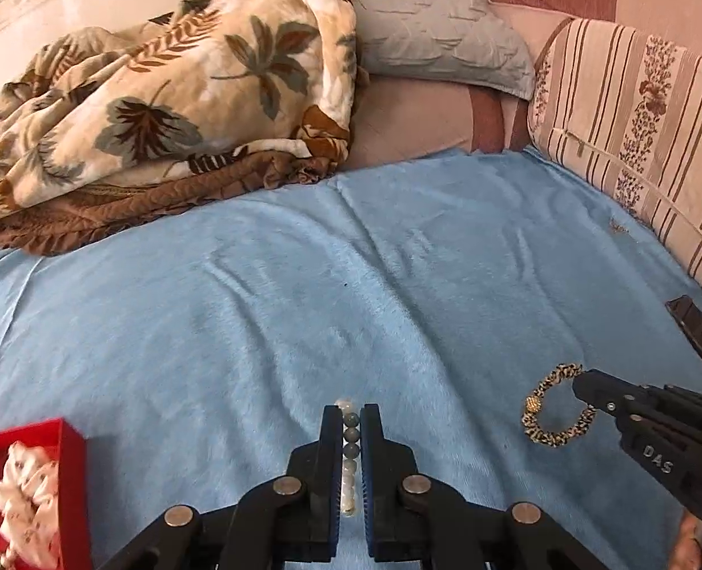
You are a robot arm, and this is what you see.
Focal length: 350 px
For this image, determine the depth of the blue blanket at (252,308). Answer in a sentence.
The blue blanket at (252,308) lies at roughly 311 millimeters from the camera.
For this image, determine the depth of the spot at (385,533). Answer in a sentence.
The spot at (385,533) lies at roughly 62 millimeters from the camera.
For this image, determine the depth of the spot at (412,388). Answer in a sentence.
The spot at (412,388) lies at roughly 250 millimeters from the camera.
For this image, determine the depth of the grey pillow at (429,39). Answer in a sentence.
The grey pillow at (429,39) lies at roughly 455 millimeters from the camera.
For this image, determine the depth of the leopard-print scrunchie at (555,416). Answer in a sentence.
The leopard-print scrunchie at (555,416) lies at roughly 223 millimeters from the camera.
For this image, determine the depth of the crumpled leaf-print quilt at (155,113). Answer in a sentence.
The crumpled leaf-print quilt at (155,113) lies at roughly 361 millimeters from the camera.
